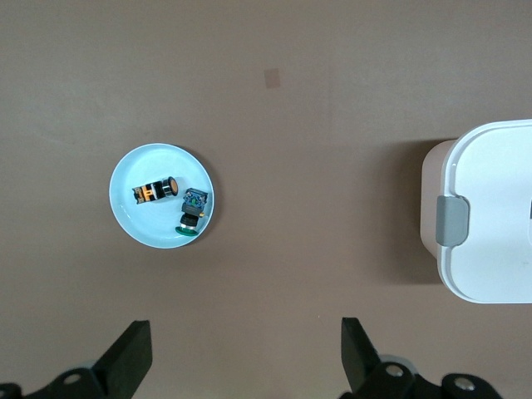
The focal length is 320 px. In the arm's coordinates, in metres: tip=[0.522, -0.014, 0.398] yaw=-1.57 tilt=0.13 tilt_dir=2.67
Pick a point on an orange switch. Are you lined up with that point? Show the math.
Orange switch: pixel (157, 191)
Going straight down, the gripper lands at: (276, 191)
Error right in the picture ≈ -0.197 m
Error up in the picture ≈ 0.009 m
Picture right, in the arm's axes = (cos(yaw), sin(yaw)) = (cos(-1.57), sin(-1.57)) = (0.001, -1.000)
Picture up, in the arm's axes = (-sin(yaw), cos(yaw)) = (1.000, 0.001)
Move = error right × picture right + error up × picture up = -0.197 × (0.001, -1.000) + 0.009 × (1.000, 0.001) = (0.009, 0.197) m
Goal = tip + move = (0.522, -0.014) + (0.009, 0.197) = (0.531, 0.183) m
Length of the move = √(0.009² + 0.197²) = 0.197 m
Lined up (within 0.02 m)? 0.197 ≥ 0.02, so no
